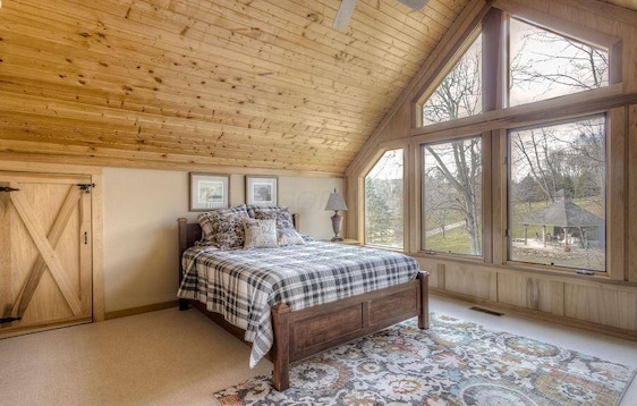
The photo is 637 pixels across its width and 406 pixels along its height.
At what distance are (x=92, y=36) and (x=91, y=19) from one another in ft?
0.49

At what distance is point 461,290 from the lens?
4.46 m

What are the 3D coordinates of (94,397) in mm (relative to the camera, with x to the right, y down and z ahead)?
(-1489, 1295, 2385)

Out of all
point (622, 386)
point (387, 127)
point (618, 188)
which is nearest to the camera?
point (622, 386)

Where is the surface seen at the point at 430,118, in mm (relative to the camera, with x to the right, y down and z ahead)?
(1581, -1194, 4865)

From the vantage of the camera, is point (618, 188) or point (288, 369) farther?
point (618, 188)

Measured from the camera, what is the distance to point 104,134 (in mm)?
3689

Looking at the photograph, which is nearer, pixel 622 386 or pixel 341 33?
pixel 622 386

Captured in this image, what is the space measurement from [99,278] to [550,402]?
4272 mm

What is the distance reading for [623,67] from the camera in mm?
3183

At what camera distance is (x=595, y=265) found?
344cm

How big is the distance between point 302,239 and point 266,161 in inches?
53.5

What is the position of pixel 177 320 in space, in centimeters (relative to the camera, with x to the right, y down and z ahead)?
(-155, 129, 392)

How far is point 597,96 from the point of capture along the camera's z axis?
333cm

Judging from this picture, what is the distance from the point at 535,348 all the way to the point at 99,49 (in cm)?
448

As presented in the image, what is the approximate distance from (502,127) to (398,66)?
1554 mm

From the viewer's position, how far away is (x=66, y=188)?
3.76m

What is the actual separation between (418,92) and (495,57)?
3.54ft

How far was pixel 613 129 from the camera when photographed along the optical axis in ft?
10.6

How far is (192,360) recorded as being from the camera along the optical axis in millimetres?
2926

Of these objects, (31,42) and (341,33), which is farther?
(341,33)

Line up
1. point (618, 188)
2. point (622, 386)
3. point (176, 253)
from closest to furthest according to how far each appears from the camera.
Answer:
point (622, 386) < point (618, 188) < point (176, 253)

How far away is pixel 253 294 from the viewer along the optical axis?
265cm
